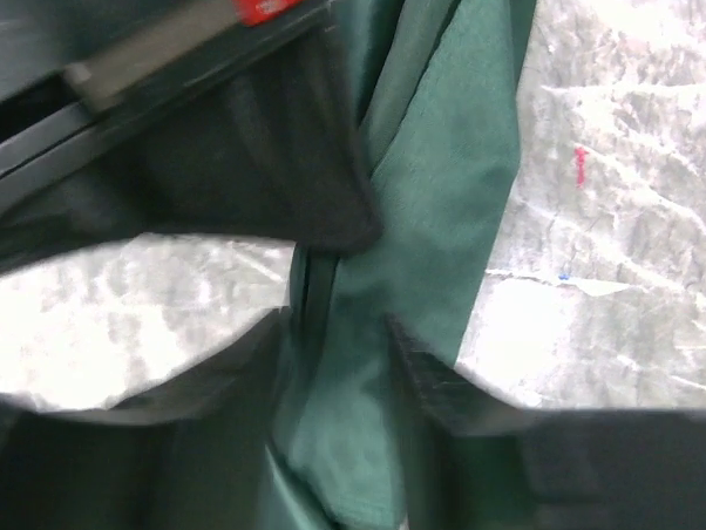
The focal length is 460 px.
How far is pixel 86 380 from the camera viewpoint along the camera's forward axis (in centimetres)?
21.7

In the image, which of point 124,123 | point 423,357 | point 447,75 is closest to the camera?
point 124,123

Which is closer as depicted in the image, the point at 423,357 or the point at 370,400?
the point at 423,357

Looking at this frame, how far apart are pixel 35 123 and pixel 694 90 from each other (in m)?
0.22

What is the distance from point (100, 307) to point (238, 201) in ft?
0.44

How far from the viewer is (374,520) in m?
0.18

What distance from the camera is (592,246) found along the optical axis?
189 millimetres

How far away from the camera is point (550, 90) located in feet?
0.61

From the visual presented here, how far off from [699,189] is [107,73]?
0.21 meters

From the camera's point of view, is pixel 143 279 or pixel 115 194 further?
pixel 143 279

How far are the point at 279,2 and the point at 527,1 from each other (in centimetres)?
14.1

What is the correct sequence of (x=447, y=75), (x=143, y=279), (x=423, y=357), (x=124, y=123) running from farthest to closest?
(x=143, y=279) > (x=447, y=75) > (x=423, y=357) > (x=124, y=123)

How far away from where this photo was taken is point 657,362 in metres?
0.19

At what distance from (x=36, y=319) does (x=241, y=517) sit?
7.08 inches

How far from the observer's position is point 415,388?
86 millimetres

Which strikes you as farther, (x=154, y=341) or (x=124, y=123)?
(x=154, y=341)

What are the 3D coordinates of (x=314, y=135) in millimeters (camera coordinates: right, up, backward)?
(-10, 34, -121)

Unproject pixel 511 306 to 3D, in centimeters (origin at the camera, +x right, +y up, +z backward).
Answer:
(6.8, -1.8, -19.5)

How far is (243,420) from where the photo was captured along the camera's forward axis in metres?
0.09

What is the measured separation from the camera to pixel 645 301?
0.621 ft

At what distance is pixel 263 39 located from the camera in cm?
8.3

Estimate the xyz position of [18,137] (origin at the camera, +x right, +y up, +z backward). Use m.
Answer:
(-0.056, 0.021, -0.076)

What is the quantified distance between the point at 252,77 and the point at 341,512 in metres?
0.17
